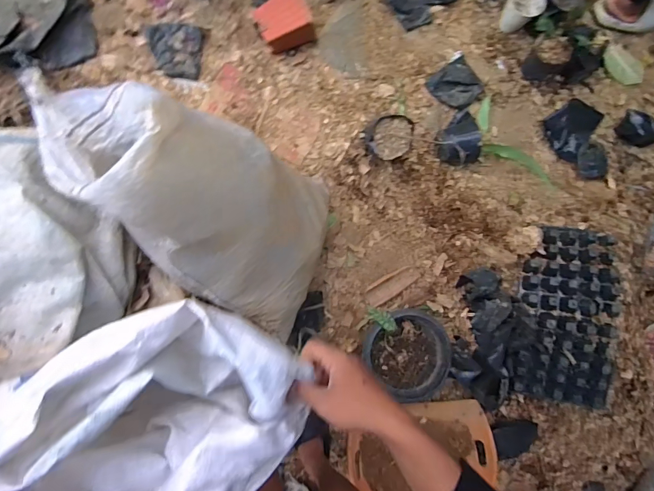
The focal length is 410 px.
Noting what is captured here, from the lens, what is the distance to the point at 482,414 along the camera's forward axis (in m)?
1.225

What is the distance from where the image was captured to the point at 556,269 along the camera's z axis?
4.014 feet

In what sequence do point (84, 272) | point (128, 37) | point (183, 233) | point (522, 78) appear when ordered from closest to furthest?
point (183, 233) → point (84, 272) → point (128, 37) → point (522, 78)

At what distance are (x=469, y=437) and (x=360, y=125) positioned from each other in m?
0.991

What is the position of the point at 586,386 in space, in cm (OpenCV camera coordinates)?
(74.2, 40.3, 119.4)

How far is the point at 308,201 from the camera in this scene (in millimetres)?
1005

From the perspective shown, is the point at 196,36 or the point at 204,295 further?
the point at 196,36

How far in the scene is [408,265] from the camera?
4.128ft

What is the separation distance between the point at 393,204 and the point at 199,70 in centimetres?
68.7

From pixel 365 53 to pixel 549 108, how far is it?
2.045 ft

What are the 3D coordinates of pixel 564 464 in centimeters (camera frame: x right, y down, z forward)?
(79.3, 73.1, 139.5)

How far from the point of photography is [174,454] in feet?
1.685

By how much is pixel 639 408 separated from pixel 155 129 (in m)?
1.588

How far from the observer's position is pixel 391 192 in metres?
1.264

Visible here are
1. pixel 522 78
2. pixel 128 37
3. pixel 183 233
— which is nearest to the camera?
pixel 183 233

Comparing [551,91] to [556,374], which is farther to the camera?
[551,91]

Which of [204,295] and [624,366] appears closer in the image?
[204,295]

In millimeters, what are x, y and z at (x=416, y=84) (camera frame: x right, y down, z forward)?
(274, -496, 1272)

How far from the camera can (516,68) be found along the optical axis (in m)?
1.349

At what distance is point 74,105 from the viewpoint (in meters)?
0.746

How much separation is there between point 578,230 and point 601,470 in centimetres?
81.9

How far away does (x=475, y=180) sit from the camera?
50.32 inches

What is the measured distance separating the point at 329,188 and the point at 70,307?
0.731 m
